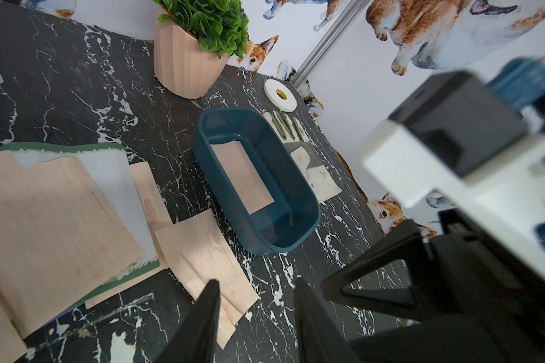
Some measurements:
Lining my fingers up with the stationery paper at pixel (51, 241) takes a sideways move of 20 cm left.
The approach-axis offset between the TCP and the stationery paper at pixel (51, 241) is 9 cm.
